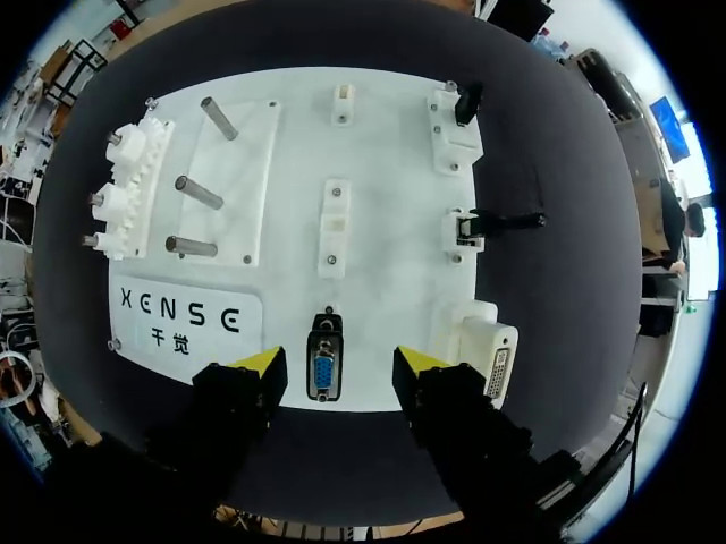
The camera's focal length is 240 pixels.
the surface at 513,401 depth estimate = 15cm.
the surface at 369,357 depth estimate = 14cm.
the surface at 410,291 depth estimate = 14cm.
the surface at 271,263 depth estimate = 14cm.
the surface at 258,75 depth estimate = 14cm.
